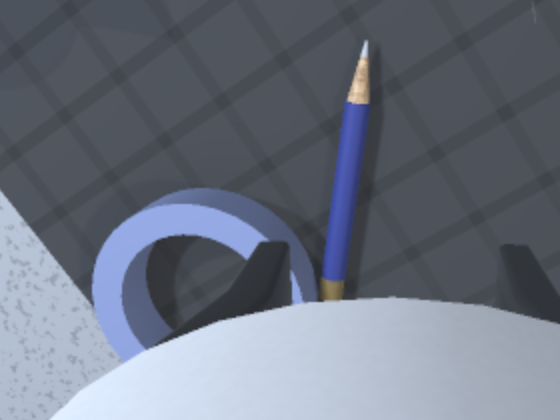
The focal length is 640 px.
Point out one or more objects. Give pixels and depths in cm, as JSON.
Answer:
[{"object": "marker", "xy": [347, 183], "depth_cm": 29.1}]

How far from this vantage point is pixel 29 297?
0.38m

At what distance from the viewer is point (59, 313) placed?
37.8cm

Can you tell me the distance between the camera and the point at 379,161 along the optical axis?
0.29 m

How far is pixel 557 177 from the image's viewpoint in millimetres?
272
